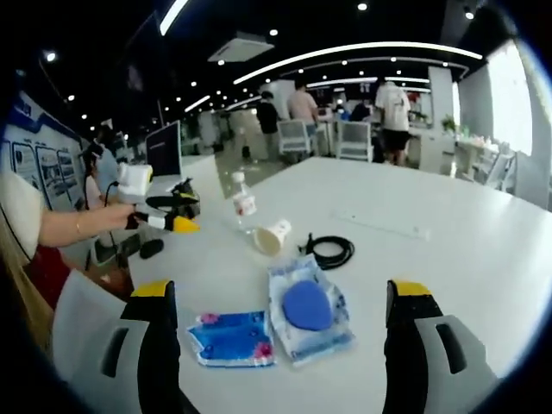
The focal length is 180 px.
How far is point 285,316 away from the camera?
0.867ft

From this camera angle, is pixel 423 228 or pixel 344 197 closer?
pixel 423 228

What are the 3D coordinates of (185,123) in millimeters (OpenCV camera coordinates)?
(-2643, -2249, 4323)

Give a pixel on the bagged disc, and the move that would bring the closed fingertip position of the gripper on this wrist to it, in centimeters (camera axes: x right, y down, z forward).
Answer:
(308, 306), offset (3.7, 12.0, 14.6)

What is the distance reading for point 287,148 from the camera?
9.041ft

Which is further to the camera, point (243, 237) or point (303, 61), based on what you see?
point (303, 61)

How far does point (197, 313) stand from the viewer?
0.941ft

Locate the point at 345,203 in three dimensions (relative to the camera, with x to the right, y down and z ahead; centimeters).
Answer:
(22.0, -0.2, 58.8)

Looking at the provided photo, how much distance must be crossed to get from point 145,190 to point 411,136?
10.263 feet

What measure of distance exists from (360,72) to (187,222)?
575.3 centimetres

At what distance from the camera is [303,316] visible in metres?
0.259

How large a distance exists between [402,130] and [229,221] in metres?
2.484

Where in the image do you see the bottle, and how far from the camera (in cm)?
(243, 203), 47.3 cm

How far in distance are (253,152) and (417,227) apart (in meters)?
4.674

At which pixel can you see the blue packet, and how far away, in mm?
(230,338), 230 mm

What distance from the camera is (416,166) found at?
7.502 ft

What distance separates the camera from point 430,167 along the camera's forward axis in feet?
6.786

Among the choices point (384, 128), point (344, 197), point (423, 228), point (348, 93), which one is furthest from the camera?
point (348, 93)

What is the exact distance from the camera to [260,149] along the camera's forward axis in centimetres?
459.7

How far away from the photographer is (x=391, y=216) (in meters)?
0.474
